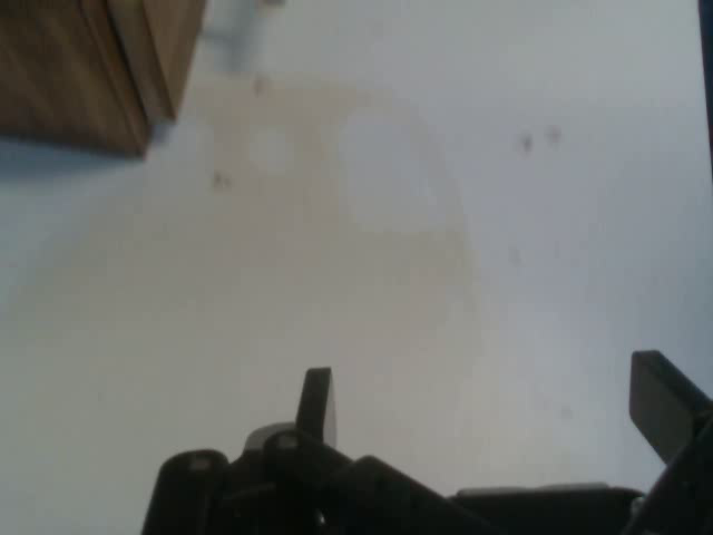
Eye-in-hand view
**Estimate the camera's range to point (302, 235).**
15.9 inches

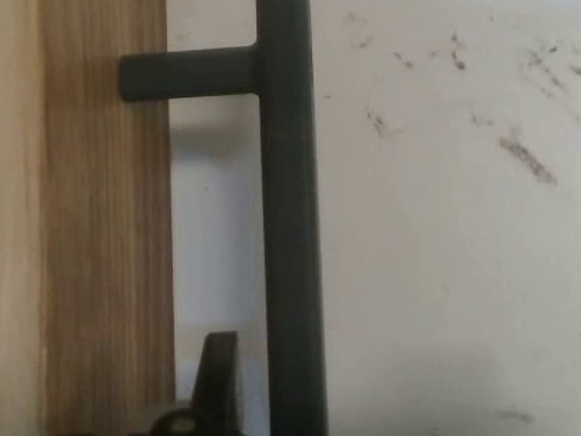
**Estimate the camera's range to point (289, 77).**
9.1 inches

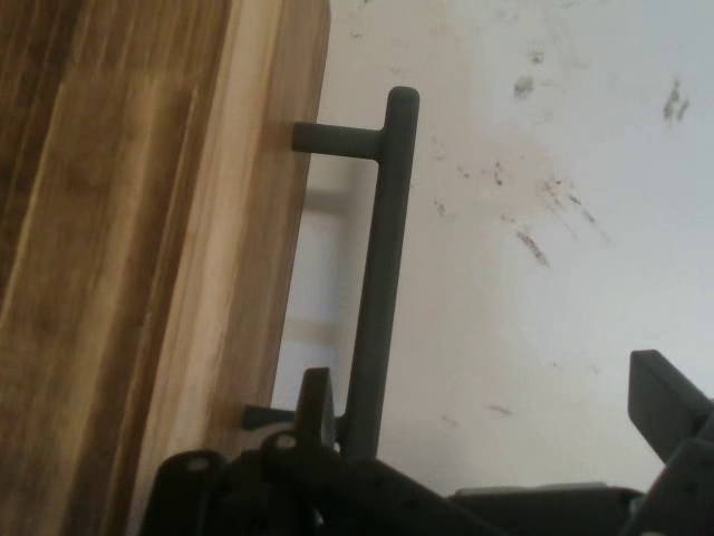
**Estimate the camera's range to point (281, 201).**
11.8 inches

